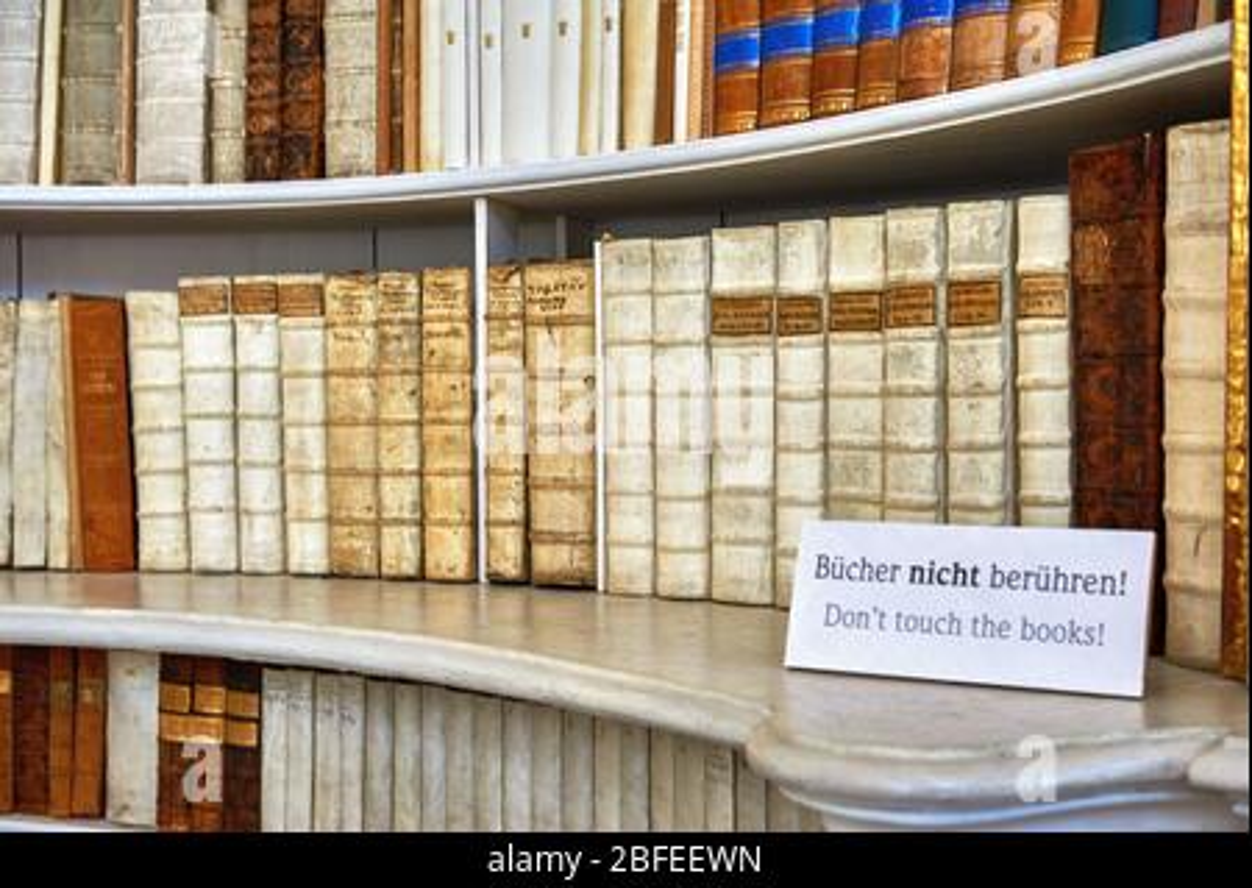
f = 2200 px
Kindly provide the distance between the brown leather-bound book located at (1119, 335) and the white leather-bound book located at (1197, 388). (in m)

0.08 m

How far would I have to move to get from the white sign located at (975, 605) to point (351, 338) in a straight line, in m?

0.67 m

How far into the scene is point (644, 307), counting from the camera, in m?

1.67 m

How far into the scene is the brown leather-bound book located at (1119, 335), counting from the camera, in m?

1.38 m

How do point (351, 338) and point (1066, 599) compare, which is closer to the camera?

Point (1066, 599)

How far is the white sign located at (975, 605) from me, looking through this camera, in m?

1.31 m

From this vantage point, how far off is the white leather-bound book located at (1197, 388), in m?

1.32 m

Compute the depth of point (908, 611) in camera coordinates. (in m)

1.33 m

